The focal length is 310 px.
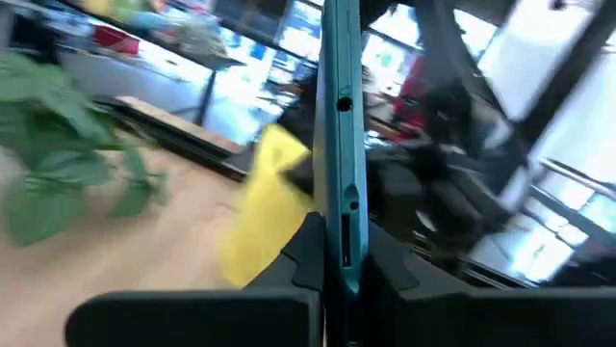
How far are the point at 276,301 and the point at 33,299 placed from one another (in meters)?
0.335

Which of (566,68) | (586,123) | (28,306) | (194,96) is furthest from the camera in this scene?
(194,96)

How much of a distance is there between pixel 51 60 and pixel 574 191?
167.02 inches

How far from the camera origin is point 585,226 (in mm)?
2564

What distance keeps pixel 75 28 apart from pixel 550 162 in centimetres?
506.6

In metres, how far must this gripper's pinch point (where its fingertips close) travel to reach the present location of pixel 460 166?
0.251

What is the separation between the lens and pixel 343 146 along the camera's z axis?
79mm

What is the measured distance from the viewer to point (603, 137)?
2.672 meters

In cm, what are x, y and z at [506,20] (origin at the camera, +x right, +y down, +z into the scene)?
(230.9, -182.9, 362.1)

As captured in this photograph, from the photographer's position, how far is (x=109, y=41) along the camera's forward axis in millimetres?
3458

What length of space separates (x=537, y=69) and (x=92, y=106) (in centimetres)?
438.4

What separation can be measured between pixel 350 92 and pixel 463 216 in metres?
0.266

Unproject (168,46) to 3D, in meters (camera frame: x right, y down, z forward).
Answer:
(-0.863, -0.790, 1.885)

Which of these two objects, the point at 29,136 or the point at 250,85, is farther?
the point at 250,85

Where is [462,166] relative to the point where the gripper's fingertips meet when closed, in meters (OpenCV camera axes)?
(0.144, -0.029, 0.205)

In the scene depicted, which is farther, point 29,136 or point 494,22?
point 494,22

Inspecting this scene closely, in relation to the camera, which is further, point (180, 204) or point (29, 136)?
point (180, 204)

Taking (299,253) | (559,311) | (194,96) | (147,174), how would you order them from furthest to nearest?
(194,96) > (147,174) > (299,253) > (559,311)

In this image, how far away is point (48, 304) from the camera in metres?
0.262

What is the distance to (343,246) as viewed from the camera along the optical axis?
78 mm

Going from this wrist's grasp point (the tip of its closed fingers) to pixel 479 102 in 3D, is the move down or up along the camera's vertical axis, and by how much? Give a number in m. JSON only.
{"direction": "up", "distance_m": 0.093}

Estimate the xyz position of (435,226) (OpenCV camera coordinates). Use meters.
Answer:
(0.124, 0.050, 0.308)

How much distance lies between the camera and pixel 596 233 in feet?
8.124

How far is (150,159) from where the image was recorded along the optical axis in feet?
1.777

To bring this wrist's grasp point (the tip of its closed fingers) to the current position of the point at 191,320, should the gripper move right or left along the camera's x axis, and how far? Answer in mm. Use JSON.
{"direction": "left", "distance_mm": 24}

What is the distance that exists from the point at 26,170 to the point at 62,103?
7.1 cm

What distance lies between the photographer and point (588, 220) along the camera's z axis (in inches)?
100.95
